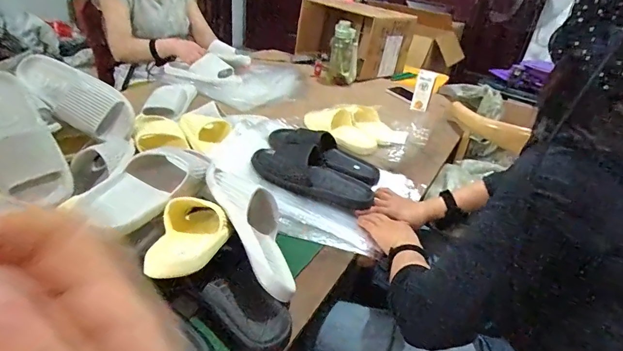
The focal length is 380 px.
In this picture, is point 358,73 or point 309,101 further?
point 358,73

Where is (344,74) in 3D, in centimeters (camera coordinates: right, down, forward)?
(12.3, -37.9, 141.8)

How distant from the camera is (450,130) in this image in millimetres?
1188

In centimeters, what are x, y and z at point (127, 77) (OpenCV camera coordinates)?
(-74.5, -39.7, 152.9)

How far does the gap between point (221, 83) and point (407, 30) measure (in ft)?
2.509

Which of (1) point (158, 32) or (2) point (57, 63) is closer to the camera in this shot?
(2) point (57, 63)

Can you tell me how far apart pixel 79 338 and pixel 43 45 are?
276.6 cm

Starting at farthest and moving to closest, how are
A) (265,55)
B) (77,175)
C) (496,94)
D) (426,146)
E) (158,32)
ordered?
(265,55) > (158,32) > (496,94) > (426,146) > (77,175)

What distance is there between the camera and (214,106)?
40.80 inches

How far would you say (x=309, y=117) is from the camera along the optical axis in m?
1.096

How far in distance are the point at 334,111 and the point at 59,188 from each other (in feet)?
2.217

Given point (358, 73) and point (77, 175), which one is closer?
point (77, 175)

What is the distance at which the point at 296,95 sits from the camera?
1.324 meters

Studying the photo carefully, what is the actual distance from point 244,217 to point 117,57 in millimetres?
1174

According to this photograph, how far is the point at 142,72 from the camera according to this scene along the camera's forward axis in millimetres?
1539

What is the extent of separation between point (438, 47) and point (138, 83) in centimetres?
189.4

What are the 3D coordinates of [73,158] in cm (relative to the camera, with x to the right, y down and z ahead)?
(-45.4, -3.2, 72.3)

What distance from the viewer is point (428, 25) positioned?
7.908ft

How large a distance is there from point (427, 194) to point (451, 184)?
0.060 metres

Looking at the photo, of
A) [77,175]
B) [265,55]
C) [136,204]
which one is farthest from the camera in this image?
[265,55]

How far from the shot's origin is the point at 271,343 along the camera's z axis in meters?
0.512

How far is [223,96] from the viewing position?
1.316 m

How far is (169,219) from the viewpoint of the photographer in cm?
60.1
